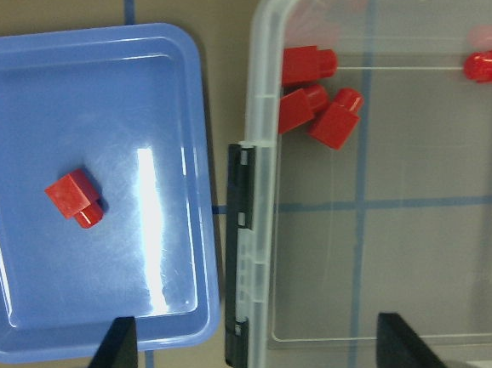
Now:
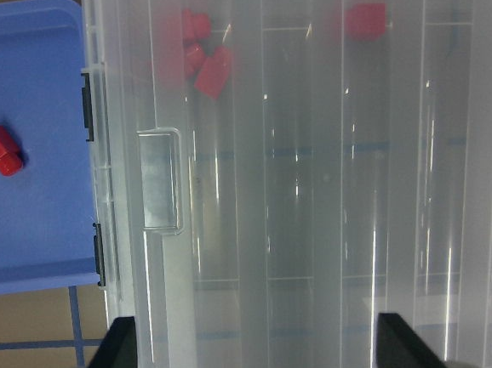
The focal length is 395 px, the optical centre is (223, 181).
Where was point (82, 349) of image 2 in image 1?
out of view
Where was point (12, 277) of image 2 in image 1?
[85, 338]
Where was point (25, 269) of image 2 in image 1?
[99, 328]
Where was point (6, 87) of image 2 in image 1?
[86, 125]
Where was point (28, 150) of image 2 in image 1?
[109, 197]
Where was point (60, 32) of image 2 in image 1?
[152, 65]
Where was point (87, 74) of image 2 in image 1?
[251, 150]
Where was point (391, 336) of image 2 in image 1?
on the gripper
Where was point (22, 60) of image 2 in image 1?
[106, 95]
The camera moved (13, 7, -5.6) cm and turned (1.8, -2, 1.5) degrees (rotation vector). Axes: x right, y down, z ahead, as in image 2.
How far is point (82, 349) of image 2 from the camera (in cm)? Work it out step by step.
In image 1: out of view, so can't triangulate
Depth by eye ≈ 51.8 cm
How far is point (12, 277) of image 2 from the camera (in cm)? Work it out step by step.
In image 1: (85, 338)
Lens distortion: small
Without the rotation = (85, 338) rotated by (-1.8, 2, -1.5) degrees = (103, 354)
Disparity in x = 103 − 12 = 91 px
Pixels from centre = 103 − 223 = -120 px
Depth = (focal length × move right − pixels from centre × move ahead) ÷ disparity = (395 × 13 − (-120) × (-5.6)) ÷ 91 = (5135 − 672) ÷ 91 = 4463 ÷ 91 = 49.0 cm
